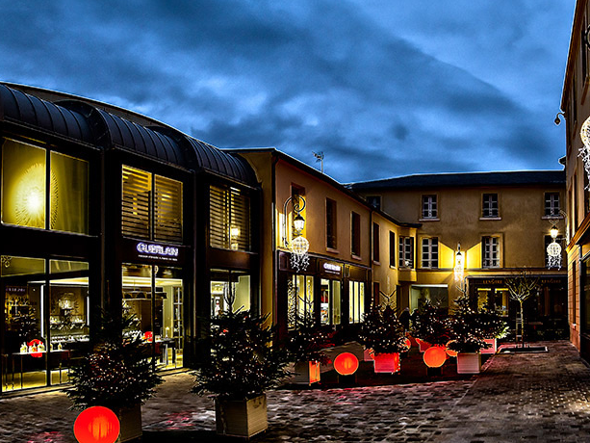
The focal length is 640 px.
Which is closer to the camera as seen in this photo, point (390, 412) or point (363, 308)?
point (390, 412)

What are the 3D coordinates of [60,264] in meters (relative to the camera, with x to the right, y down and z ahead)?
(-5.47, 1.01, 15.17)

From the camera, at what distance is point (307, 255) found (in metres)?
22.2

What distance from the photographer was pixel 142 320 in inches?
669

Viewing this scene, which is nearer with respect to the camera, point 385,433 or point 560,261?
point 385,433

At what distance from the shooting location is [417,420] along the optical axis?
1013 centimetres

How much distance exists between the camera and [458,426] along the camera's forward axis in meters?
9.49

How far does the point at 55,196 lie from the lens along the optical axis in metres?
15.0

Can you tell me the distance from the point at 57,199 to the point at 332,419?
28.2ft

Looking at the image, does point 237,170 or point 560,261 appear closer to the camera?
point 237,170

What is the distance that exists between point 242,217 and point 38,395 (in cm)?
856

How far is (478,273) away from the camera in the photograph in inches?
1446

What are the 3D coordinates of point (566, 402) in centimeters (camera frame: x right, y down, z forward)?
(497, 330, 1136)

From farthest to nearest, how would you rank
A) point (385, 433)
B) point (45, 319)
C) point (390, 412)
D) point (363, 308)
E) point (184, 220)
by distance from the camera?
point (363, 308) > point (184, 220) > point (45, 319) > point (390, 412) > point (385, 433)

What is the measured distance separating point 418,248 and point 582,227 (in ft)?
65.8

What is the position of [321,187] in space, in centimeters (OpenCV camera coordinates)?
(106, -132, 2472)

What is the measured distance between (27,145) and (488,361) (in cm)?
1468

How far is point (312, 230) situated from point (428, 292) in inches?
694

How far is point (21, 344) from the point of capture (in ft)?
47.0

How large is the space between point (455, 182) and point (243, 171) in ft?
70.7

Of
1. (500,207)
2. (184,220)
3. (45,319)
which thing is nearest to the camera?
(45,319)

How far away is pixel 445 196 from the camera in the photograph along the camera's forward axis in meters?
37.7

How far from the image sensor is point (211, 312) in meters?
18.4
